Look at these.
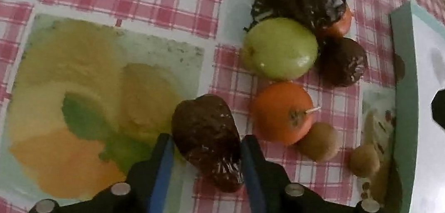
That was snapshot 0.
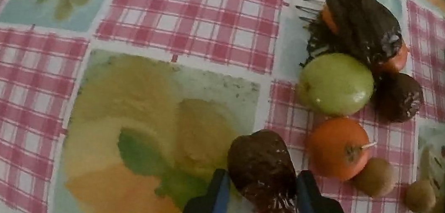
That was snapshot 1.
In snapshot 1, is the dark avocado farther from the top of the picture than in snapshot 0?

Yes

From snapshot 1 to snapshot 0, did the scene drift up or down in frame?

Up

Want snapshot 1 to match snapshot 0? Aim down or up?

Down

